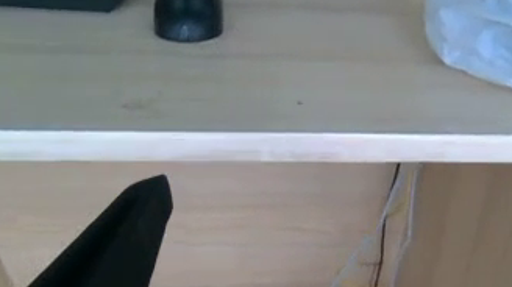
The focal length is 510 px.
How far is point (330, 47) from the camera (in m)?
0.380
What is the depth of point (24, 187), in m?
0.803
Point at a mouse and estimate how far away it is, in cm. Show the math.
Location: (188, 0)
Opposite edges: (155, 11), (222, 11)
Size in the image = 222 - 155 = 67 px
Actual size ~ 4.8 cm
Depth = focal length * actual size / size in the image = 510 * 4.8 / 67 = 36.5 cm
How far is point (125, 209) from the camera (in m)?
0.111
